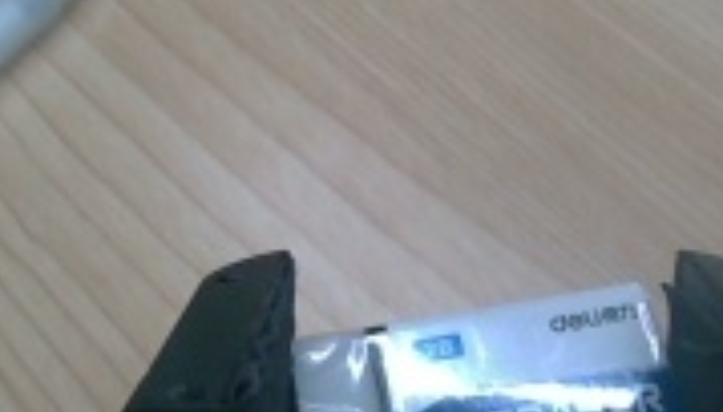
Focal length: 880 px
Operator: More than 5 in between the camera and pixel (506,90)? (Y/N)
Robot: Y
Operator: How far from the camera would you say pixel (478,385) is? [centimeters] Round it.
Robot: ~8 cm
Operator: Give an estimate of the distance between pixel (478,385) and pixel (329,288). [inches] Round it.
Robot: ~3 in
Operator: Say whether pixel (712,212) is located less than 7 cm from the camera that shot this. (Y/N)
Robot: N
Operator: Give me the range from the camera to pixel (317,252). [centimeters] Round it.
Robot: ~16 cm
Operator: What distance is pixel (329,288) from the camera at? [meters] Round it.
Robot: ~0.15 m
